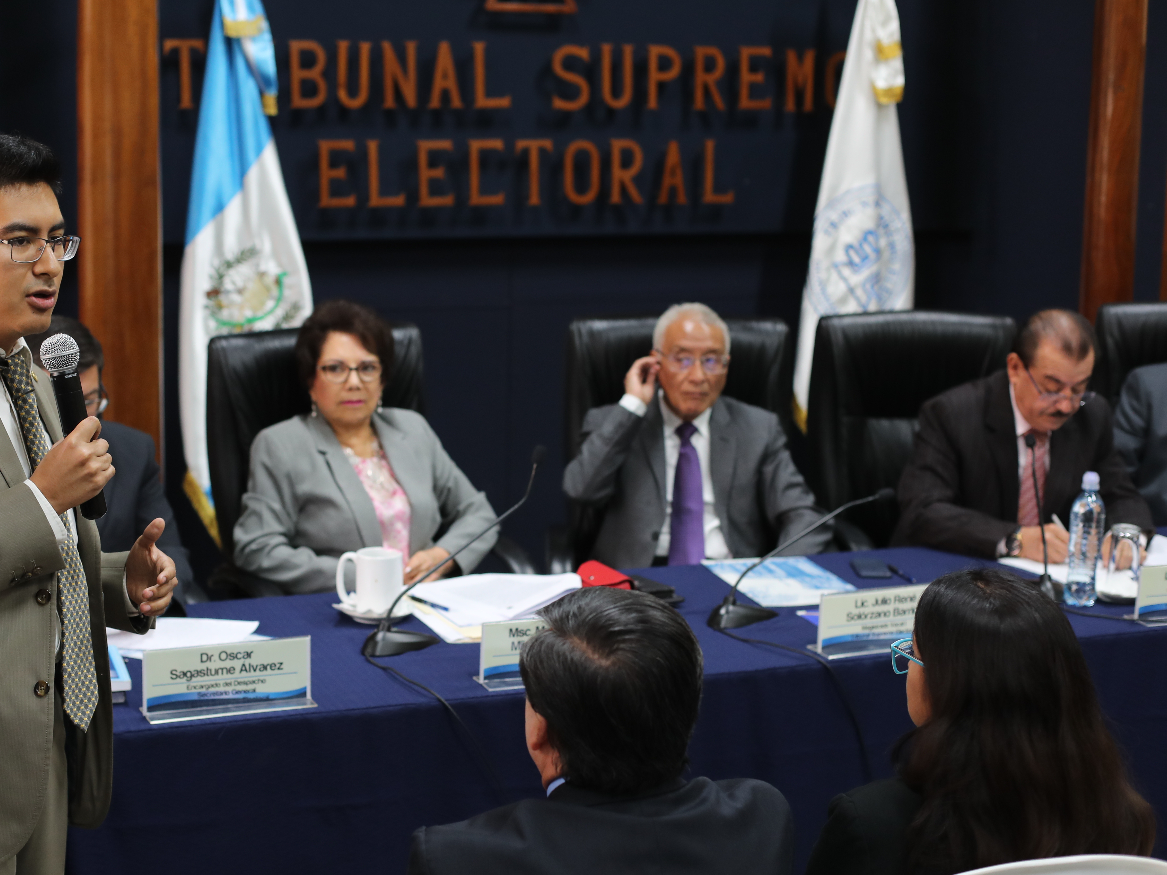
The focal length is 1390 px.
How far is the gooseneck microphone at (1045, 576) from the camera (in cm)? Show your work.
Edge pixels: (1029, 431), (1051, 599)
Real size across the view ≈ 32.3 cm
Size in the image = sqrt((1051 - 1029)^2 + (599 - 431)^2) = 169 px
Depth = focal length * real size / size in the image = 1390 * 32.3 / 169 = 265.7 cm
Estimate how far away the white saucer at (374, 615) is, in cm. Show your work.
Edge pixels: (333, 607), (416, 602)
Real size across the view ≈ 14.6 cm
Size in the image = sqrt((416 - 333)^2 + (607 - 602)^2) = 83 px
Depth = focal length * real size / size in the image = 1390 * 14.6 / 83 = 244.5 cm
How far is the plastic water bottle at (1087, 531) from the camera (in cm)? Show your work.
Edge pixels: (1091, 471), (1081, 606)
Real size across the view ≈ 27.2 cm
Size in the image = sqrt((1091 - 1081)^2 + (606 - 471)^2) = 135 px
Depth = focal length * real size / size in the image = 1390 * 27.2 / 135 = 280.1 cm
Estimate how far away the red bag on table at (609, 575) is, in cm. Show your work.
Edge pixels: (576, 572), (629, 576)
Real size across the view ≈ 9.8 cm
Size in the image = sqrt((629 - 576)^2 + (576 - 572)^2) = 53 px
Depth = focal length * real size / size in the image = 1390 * 9.8 / 53 = 257.0 cm
